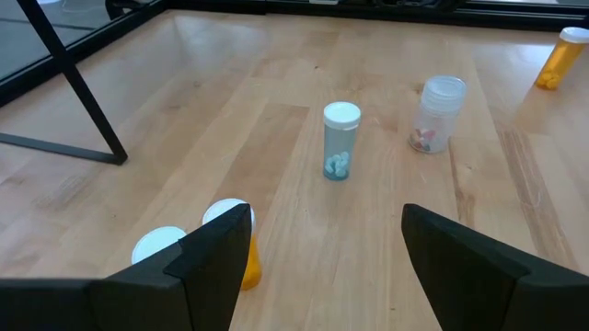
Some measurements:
### A cursor meant for the orange bottle at (250, 283) was placed on the slim pale blue bottle at (342, 114) by mistake. Which direction, as seen in this photo, corrects it: left or right? Answer in JSON.
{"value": "left"}

### Using column numbers that increase to the right, is the column of the orange bottle at (250, 283) the bigger number compared with the slim pale blue bottle at (342, 114)? Answer in JSON.
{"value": "no"}

### Scanning the photo bottom row first and moving up, which gets encountered earlier, the orange bottle at (250, 283) or the slim pale blue bottle at (342, 114)? Answer in JSON.
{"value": "the orange bottle"}

